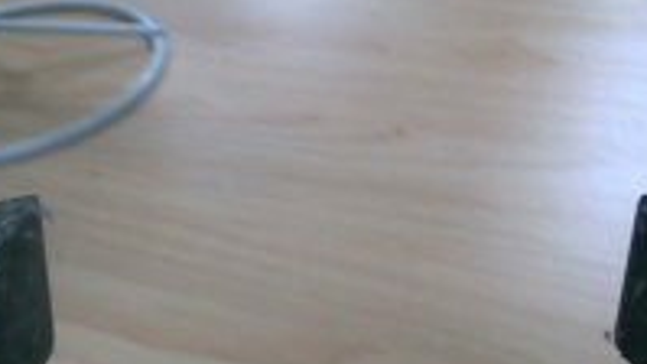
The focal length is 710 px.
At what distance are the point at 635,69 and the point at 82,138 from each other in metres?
0.21

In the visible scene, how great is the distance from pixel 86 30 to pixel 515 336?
23.5 cm

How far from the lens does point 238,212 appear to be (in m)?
0.23

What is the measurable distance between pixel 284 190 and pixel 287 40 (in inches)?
4.07

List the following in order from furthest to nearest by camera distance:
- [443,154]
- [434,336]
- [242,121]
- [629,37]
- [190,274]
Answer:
1. [629,37]
2. [242,121]
3. [443,154]
4. [190,274]
5. [434,336]

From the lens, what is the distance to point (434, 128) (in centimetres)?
25.5

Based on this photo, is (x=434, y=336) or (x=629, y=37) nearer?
(x=434, y=336)

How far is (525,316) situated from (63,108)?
7.61 inches

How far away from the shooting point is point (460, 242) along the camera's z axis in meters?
0.21

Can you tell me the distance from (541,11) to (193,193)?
181 mm

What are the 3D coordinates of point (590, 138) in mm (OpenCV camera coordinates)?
(90, -15, 247)

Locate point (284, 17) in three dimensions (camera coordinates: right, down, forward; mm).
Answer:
(-19, -76, 330)

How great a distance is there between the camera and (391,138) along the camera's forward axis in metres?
0.25

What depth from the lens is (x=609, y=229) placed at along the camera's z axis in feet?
0.70

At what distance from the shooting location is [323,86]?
0.28 metres

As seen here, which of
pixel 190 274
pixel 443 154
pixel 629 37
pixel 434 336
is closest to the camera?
pixel 434 336

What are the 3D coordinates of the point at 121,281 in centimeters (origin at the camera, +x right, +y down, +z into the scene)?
(-6.0, 2.9, 20.5)

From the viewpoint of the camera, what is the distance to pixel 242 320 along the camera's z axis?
0.19 m

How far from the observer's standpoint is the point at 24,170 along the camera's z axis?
248 millimetres

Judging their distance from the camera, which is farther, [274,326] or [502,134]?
[502,134]

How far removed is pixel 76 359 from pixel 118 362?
0.47 inches

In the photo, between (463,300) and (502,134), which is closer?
(463,300)

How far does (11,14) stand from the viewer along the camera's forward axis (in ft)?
1.14
